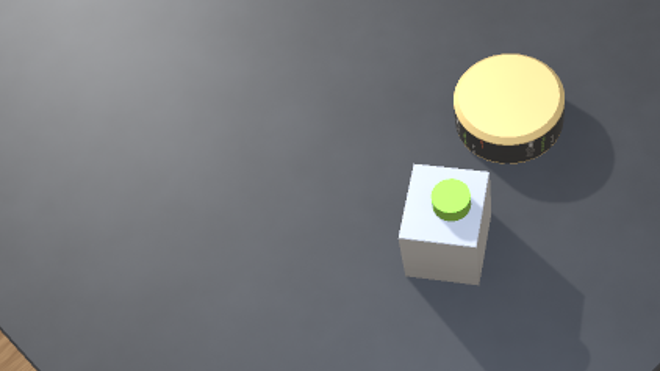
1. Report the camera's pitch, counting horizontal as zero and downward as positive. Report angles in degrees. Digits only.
58
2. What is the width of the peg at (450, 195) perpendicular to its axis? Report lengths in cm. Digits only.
2.8
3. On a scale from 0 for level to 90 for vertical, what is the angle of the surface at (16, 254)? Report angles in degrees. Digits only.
0
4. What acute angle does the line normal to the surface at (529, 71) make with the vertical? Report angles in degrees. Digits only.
0
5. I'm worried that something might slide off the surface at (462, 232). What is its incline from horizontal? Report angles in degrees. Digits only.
0
